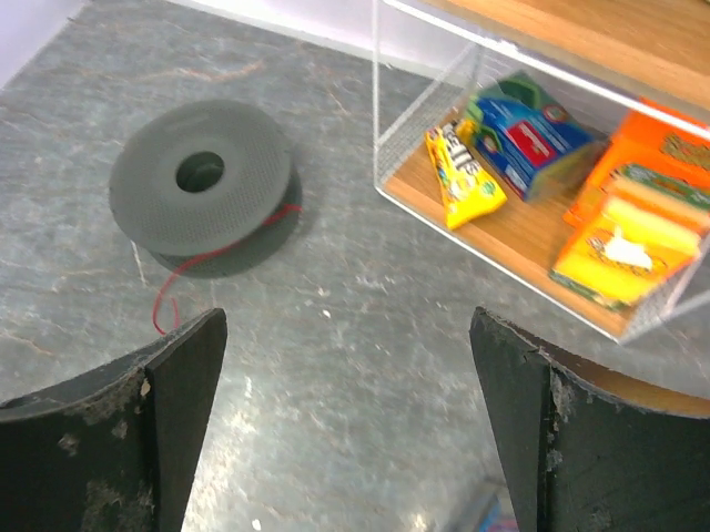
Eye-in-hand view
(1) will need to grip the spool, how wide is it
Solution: Approx. 191 mm.
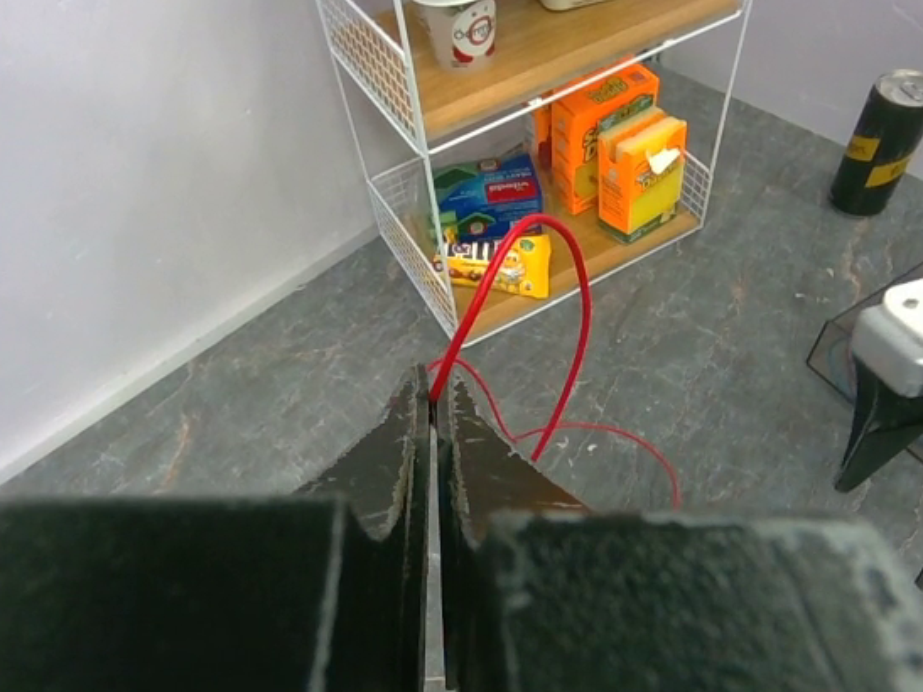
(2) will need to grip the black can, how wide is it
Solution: Approx. 56 mm.
